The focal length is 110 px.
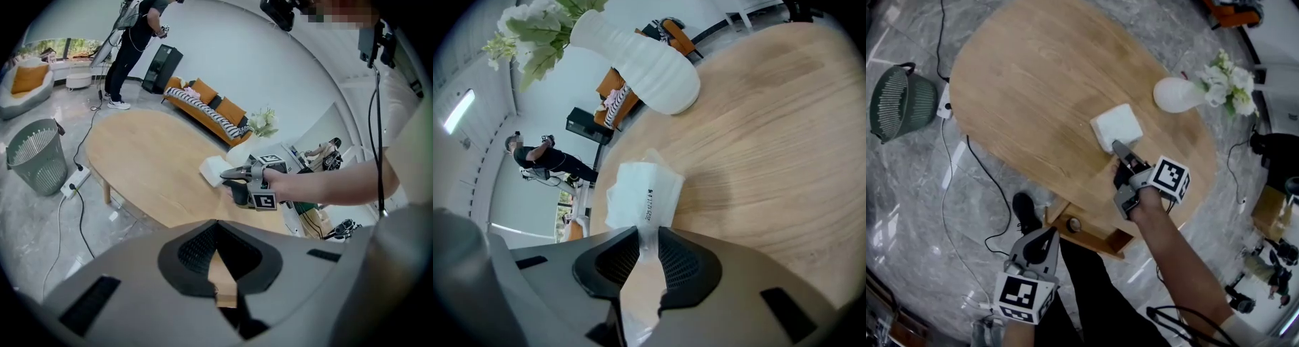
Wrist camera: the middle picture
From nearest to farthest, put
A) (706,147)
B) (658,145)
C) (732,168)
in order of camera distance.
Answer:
1. (732,168)
2. (706,147)
3. (658,145)

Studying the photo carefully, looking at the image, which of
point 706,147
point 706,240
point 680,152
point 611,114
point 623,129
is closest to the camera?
point 706,240

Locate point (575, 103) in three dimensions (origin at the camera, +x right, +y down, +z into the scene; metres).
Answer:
(-1.553, -1.478, 1.763)

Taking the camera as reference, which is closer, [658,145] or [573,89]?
[658,145]

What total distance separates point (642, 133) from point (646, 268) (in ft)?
0.929

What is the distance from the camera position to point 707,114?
133 mm

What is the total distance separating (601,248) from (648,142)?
8.19 inches

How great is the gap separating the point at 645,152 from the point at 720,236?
0.642ft

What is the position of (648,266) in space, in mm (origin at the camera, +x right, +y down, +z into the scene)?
(-1, 151, 142)

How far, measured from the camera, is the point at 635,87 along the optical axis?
0.442 ft

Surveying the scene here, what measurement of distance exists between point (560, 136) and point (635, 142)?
3138mm

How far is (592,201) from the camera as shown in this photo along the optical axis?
0.465 metres

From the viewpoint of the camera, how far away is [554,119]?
6.658 ft

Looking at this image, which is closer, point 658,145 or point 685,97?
point 685,97

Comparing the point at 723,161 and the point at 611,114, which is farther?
the point at 611,114

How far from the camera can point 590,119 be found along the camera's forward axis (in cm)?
206.7

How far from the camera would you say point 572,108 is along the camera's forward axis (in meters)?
1.876

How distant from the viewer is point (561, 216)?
211.5 centimetres

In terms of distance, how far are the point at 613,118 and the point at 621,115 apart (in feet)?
0.432

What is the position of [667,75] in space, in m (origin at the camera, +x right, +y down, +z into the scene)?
(0.023, -0.128, 0.113)

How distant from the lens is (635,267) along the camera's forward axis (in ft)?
0.533

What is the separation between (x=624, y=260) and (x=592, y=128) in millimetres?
2567

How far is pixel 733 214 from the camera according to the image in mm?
87
